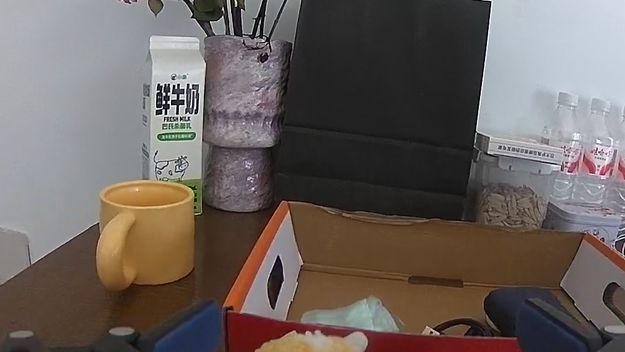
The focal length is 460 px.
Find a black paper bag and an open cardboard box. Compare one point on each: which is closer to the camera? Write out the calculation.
Black paper bag: pixel (385, 98), depth ≈ 59.4 cm
Open cardboard box: pixel (435, 253), depth ≈ 46.9 cm
Compare the depths: 46.9 < 59.4
Closer to the camera: open cardboard box
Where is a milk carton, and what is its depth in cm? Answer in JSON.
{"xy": [173, 123], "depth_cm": 54.2}
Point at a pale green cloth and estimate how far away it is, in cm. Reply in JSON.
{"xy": [360, 312], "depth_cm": 27.8}
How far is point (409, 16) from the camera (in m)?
0.575
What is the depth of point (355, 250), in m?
0.465
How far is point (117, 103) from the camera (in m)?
0.699
